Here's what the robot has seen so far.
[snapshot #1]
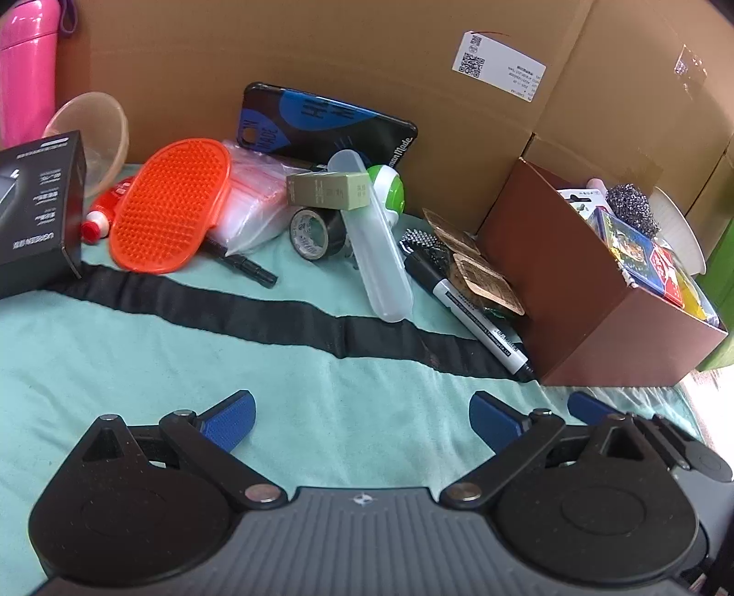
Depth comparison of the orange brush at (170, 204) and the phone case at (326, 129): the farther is the phone case.
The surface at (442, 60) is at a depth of 8 inches.
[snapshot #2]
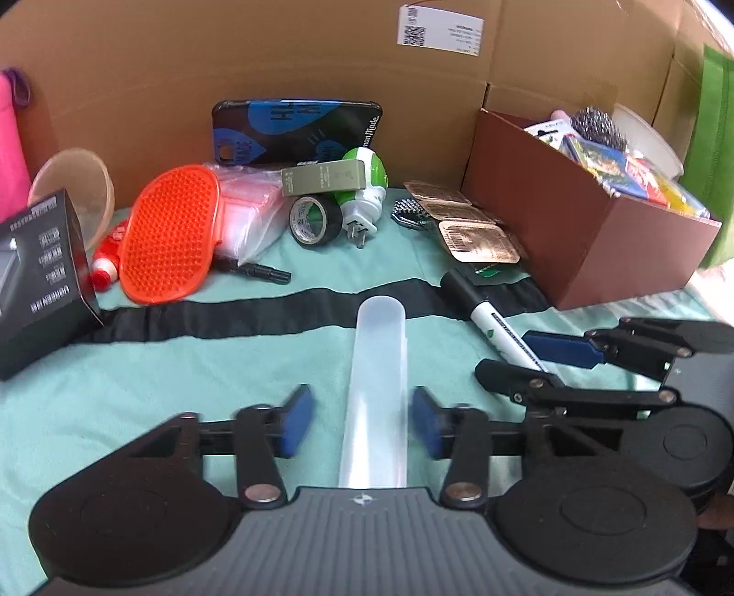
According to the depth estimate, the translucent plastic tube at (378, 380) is 6 inches from the camera.
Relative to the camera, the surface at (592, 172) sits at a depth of 7 inches.
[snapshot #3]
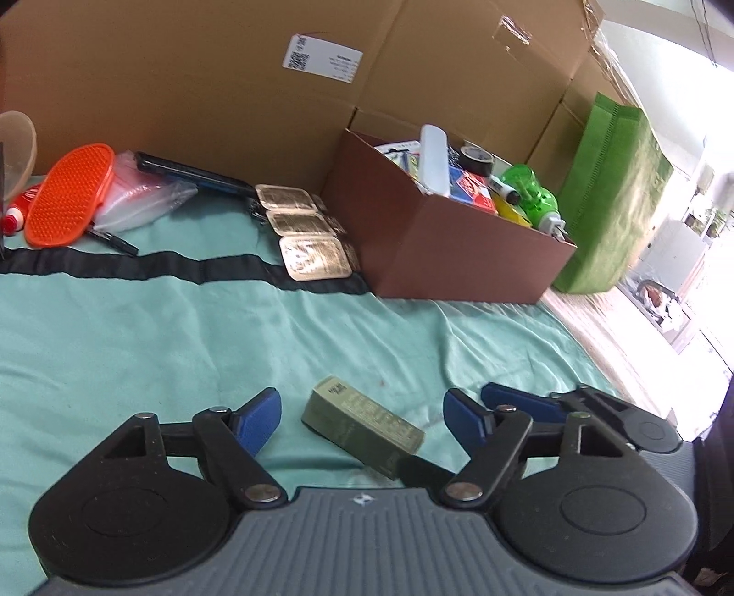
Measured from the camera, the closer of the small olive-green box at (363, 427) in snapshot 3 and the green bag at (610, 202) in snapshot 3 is the small olive-green box.
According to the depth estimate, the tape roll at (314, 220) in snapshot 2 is 10 inches from the camera.
